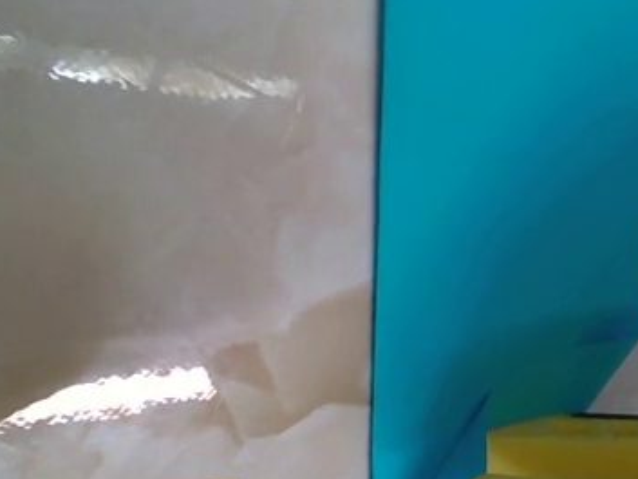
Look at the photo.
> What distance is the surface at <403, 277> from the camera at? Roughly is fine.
About 0.14 m
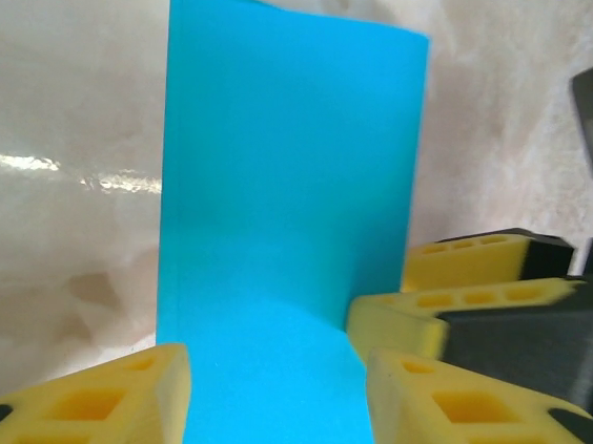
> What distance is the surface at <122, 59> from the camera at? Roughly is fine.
About 0.09 m
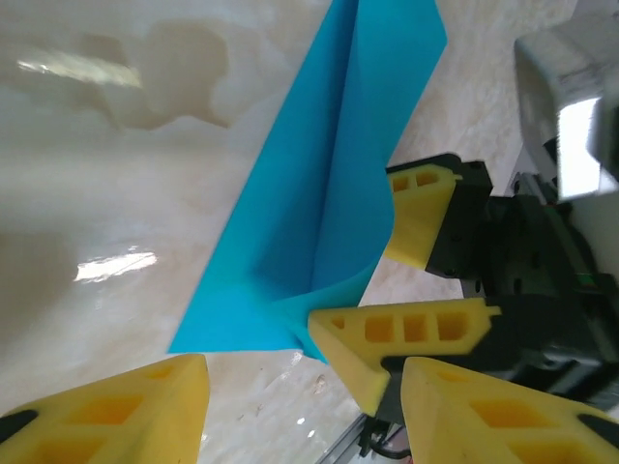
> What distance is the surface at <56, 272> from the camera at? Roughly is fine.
About 0.09 m
